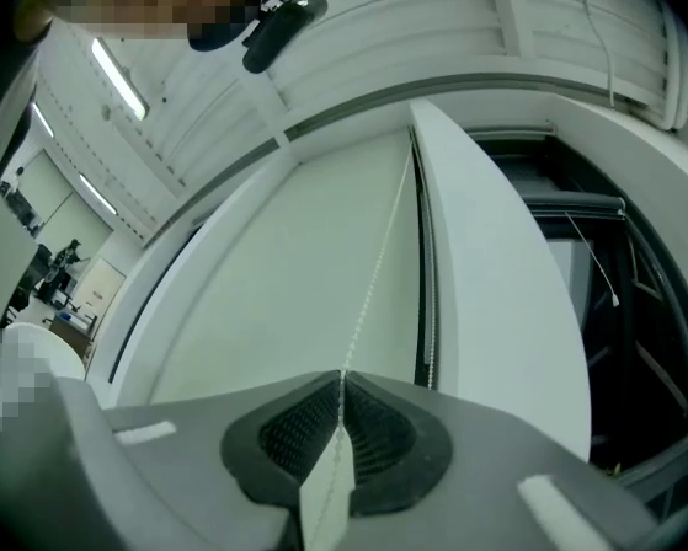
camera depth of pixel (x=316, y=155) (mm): 1021
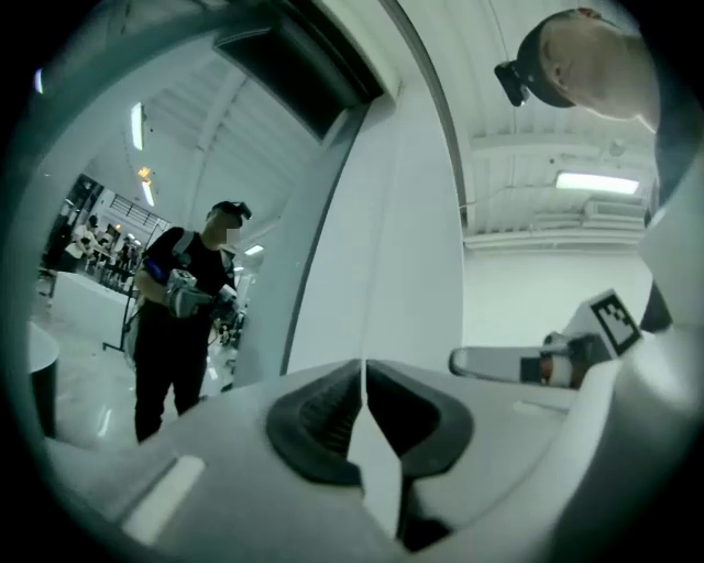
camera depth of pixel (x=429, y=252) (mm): 269
